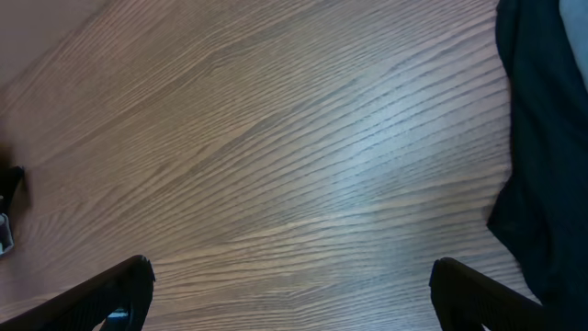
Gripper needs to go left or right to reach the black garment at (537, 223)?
right
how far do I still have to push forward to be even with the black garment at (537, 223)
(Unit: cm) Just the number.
12.1
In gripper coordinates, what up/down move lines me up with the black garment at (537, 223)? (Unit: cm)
6.7 down
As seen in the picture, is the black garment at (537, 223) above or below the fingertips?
above
